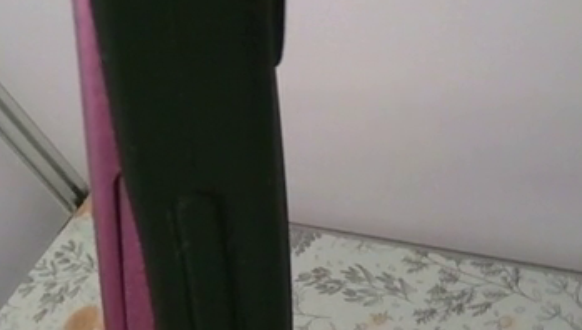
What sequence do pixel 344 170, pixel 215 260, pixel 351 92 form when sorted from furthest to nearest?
pixel 344 170
pixel 351 92
pixel 215 260

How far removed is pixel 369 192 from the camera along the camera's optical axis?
1.897 ft

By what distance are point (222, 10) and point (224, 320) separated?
27 mm

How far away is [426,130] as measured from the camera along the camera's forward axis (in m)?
0.486

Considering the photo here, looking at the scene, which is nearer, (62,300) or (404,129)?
(404,129)

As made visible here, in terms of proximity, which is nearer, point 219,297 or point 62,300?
point 219,297

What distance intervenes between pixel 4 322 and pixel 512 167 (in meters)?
0.539

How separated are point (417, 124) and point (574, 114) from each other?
0.105 meters

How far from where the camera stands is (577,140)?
16.85 inches

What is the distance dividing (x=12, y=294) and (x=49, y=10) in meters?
0.322

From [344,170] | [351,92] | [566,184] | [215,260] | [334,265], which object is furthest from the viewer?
[334,265]

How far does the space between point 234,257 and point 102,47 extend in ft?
0.064

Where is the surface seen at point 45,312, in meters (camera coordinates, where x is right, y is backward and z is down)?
(-0.250, -0.716, 0.151)

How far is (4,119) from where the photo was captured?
30.77 inches

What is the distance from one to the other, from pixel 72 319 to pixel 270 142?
2.270 ft

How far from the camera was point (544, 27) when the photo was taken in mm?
379

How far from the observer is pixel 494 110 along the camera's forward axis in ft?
1.449

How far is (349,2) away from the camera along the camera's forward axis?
43.1 centimetres

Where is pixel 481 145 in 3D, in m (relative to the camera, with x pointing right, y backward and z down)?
(0.124, -0.472, -0.012)

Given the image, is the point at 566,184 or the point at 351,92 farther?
the point at 351,92

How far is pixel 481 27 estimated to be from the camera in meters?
0.398

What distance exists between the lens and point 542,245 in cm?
52.4

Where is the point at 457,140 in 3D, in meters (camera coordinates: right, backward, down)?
(0.110, -0.479, -0.015)
